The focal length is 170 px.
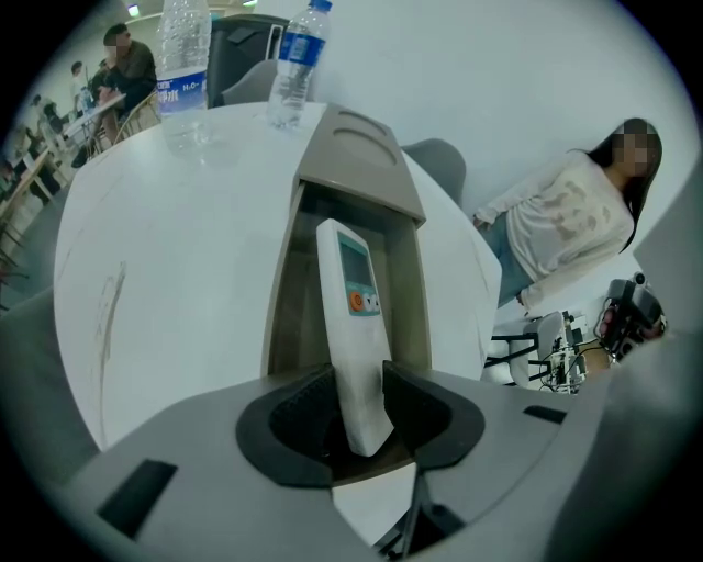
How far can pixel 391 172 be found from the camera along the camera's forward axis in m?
0.164

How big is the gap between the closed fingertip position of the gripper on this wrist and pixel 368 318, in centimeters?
2.8

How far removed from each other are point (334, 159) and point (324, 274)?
0.112 meters

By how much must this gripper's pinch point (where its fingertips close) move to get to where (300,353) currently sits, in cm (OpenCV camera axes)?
(-5.0, 0.3, 0.8)

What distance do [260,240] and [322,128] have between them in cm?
15.2

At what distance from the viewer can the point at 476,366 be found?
0.203 metres

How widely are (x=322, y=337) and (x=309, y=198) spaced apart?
0.130 m

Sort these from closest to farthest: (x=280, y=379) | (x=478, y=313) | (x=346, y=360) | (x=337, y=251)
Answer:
(x=280, y=379) → (x=346, y=360) → (x=337, y=251) → (x=478, y=313)

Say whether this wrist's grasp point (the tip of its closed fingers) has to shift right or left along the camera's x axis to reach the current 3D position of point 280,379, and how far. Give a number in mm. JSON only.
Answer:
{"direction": "left", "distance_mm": 48}

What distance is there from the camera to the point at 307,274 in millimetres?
142

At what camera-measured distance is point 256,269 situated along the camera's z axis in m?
0.132

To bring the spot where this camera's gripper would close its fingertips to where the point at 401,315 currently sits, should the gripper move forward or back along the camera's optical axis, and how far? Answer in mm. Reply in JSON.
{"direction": "forward", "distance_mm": 38}

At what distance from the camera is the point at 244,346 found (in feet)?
0.348

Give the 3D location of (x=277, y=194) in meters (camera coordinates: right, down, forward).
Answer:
(-0.090, -0.100, 0.170)

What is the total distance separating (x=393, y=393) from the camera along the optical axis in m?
0.091

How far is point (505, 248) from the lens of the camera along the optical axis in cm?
75.3

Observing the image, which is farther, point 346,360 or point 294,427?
point 346,360

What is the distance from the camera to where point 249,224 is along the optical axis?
144 mm

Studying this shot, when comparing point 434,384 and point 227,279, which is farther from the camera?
point 227,279

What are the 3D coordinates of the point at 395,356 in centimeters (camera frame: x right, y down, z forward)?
(3.9, 7.1, 14.6)

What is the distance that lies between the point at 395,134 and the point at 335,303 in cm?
116.3

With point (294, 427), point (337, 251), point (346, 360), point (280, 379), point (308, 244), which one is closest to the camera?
point (294, 427)

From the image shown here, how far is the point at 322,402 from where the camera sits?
3.19 inches

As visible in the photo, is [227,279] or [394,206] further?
[394,206]

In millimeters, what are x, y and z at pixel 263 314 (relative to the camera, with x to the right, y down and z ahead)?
(-73, 27, 121)

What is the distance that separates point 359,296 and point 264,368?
0.258 ft

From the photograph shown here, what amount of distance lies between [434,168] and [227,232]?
978 millimetres
